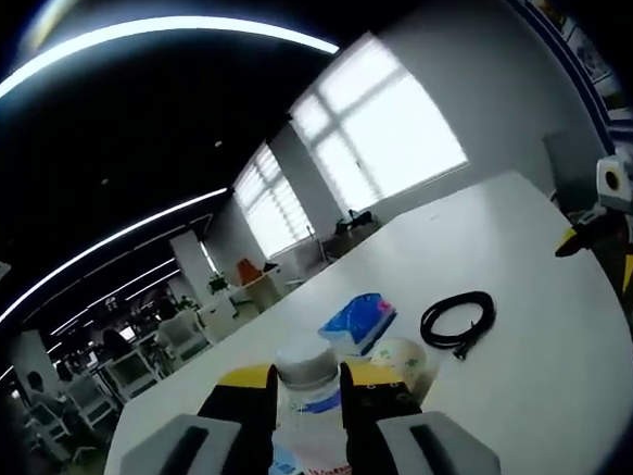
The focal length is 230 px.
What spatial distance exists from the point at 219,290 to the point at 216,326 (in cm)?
101.1

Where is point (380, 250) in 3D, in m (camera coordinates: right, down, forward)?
(0.316, 0.062, 1.107)

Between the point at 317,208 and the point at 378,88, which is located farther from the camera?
the point at 317,208

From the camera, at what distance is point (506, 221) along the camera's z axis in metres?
0.538

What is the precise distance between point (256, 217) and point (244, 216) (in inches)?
19.04

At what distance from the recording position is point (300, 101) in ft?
10.070

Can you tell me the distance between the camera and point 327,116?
2851 mm

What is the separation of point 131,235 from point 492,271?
5531 mm

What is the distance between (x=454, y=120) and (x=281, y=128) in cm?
272.8

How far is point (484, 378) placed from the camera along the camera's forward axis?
0.568ft

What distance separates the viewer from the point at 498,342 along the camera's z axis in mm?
207

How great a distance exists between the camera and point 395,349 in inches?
9.44

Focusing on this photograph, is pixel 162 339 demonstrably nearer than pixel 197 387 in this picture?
No

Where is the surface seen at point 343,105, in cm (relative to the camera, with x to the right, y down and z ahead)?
(34.6, -168.9, 259.5)

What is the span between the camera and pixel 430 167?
7.071 ft

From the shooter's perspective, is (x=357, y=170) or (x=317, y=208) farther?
(x=317, y=208)

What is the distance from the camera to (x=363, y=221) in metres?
2.655

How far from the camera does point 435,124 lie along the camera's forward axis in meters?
1.903

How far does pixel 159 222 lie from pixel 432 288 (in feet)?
17.733

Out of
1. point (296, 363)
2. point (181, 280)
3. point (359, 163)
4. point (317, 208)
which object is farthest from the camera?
point (181, 280)

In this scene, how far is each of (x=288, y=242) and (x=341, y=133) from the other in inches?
97.50

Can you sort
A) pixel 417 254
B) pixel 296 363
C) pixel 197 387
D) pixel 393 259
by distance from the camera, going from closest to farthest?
pixel 296 363, pixel 197 387, pixel 417 254, pixel 393 259

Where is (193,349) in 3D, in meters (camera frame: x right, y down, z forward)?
(-1.486, 1.319, 2.250)
